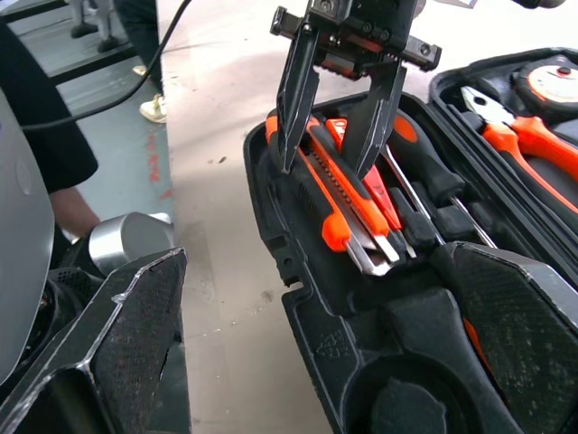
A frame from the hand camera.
Question: The surface at [528, 175] — depth? Give it in cm. Don't use digits.
Answer: twenty-one centimetres

Question: Looking at this photo, what's the depth of the surface at [208, 43]? Give it in cm. Don't use digits.
Answer: forty centimetres

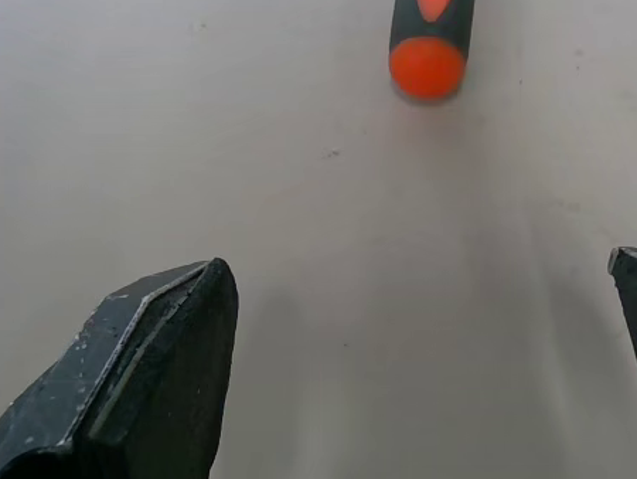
Question: The surface at [588, 33] — depth? Give it in cm. Don't use digits.
Answer: sixteen centimetres

Question: Looking at this photo, what's the depth of the surface at [371, 53]? Give it in cm. Don't use digits.
Answer: seventeen centimetres

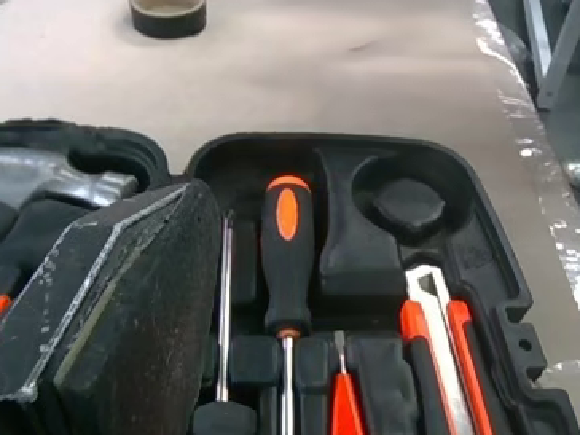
Question: The surface at [281, 144] — depth? Give it in cm. Don't use digits.
Answer: thirty centimetres

Question: Looking at this photo, what's the depth of the surface at [252, 354]? Give it in cm. Don't use digits.
Answer: twenty-three centimetres

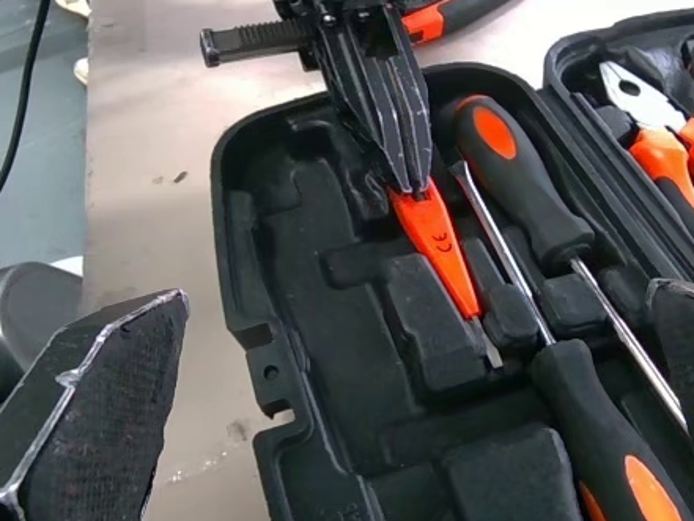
Question: The surface at [386, 81] — depth? Give it in cm. Don't use digits.
Answer: twenty-three centimetres

Question: Looking at this photo, what's the depth of the surface at [158, 328]? Give it in cm. Don't use digits.
Answer: nine centimetres

